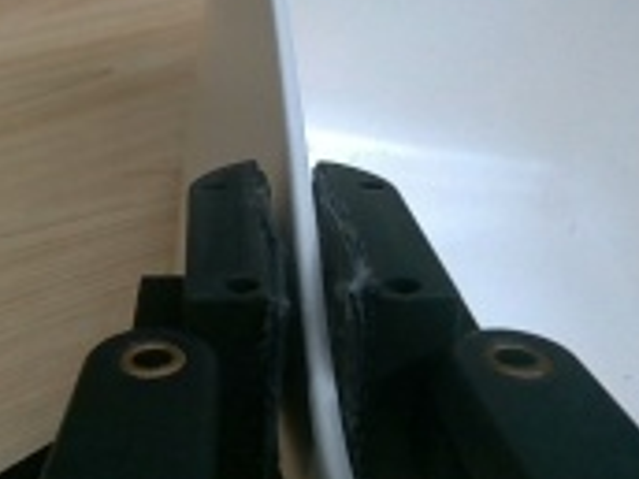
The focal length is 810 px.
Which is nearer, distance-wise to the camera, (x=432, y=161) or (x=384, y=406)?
(x=384, y=406)

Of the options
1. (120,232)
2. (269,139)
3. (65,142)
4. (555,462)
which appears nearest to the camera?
(555,462)

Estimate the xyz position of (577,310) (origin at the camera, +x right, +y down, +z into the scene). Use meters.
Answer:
(0.085, 0.023, 0.285)

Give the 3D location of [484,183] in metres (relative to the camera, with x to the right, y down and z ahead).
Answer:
(0.060, -0.021, 0.310)

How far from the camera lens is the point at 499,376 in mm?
72

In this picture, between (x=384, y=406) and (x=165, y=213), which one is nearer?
(x=384, y=406)

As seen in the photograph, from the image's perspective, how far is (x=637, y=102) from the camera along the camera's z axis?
29.8 cm

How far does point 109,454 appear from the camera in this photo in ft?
0.201

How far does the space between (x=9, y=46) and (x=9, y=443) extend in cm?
18.1

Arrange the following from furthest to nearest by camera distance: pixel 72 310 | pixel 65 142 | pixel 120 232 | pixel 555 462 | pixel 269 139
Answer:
pixel 65 142 > pixel 120 232 > pixel 72 310 > pixel 269 139 > pixel 555 462

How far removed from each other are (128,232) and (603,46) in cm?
17.8

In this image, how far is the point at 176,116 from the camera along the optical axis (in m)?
0.318

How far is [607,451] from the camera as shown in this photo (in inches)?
2.53

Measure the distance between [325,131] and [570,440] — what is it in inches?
9.66

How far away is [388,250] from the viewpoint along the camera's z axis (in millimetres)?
86

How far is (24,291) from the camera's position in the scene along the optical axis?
24.4 cm

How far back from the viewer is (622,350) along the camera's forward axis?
27.8cm

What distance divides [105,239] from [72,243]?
11mm

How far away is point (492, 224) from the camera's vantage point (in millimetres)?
300

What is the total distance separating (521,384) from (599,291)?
9.17 inches

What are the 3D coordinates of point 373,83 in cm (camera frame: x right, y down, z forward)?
(1.9, -5.7, 29.9)

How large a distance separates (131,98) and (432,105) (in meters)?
0.118

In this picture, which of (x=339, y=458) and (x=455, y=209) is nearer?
(x=339, y=458)
